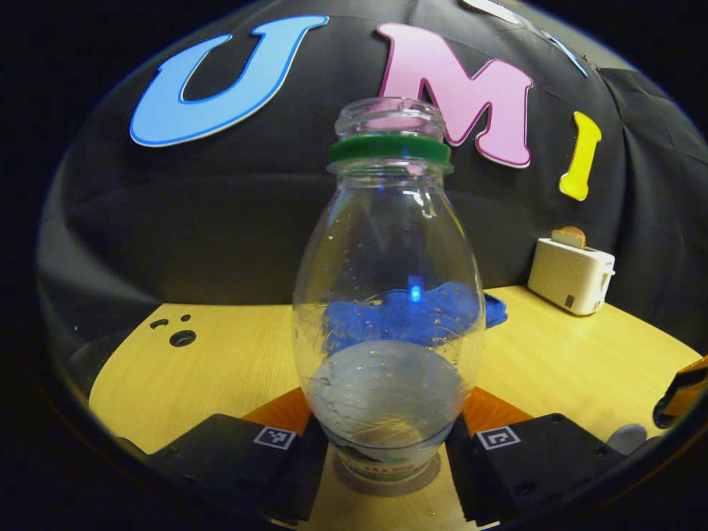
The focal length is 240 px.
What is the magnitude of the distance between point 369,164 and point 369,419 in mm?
100

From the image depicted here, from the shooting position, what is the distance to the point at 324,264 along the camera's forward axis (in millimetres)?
73

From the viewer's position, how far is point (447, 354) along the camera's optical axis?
0.221 ft

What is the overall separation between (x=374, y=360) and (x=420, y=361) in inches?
0.58

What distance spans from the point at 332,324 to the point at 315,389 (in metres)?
0.03

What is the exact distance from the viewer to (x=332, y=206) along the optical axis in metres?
0.08

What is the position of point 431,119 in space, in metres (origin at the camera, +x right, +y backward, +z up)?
(0.024, -0.063, 0.057)

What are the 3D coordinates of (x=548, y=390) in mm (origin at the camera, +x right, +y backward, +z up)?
(260, -195, -198)

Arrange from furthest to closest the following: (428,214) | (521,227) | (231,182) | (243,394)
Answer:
(521,227) → (231,182) → (243,394) → (428,214)

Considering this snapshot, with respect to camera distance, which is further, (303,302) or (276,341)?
(276,341)

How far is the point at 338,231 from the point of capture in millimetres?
72

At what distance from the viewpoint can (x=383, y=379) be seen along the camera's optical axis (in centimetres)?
6.8

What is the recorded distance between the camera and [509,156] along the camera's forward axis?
345 millimetres

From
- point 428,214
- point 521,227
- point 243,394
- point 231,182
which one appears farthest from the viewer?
point 521,227

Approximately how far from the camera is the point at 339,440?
7.3 centimetres

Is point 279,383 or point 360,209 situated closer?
point 360,209

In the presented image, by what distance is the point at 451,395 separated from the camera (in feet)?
0.23

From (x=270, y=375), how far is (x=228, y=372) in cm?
6.4

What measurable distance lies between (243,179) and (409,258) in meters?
0.33

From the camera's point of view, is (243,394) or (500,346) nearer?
(243,394)

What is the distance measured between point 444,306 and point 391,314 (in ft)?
0.05

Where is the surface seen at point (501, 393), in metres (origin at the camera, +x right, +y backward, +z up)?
(0.182, -0.216, -0.188)

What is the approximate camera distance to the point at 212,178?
0.29m
